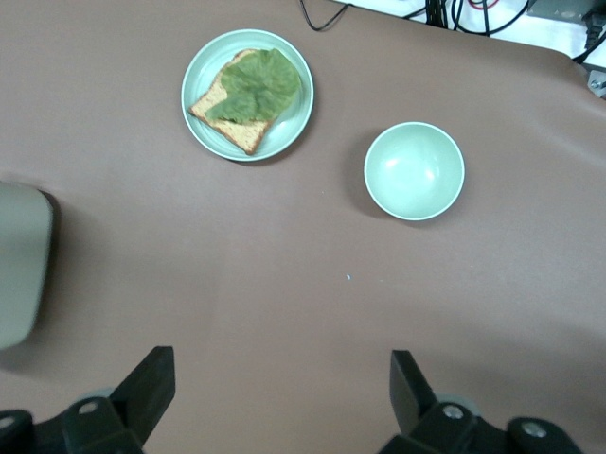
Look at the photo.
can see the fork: no
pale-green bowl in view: yes
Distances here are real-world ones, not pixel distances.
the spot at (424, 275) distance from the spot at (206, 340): 35 cm
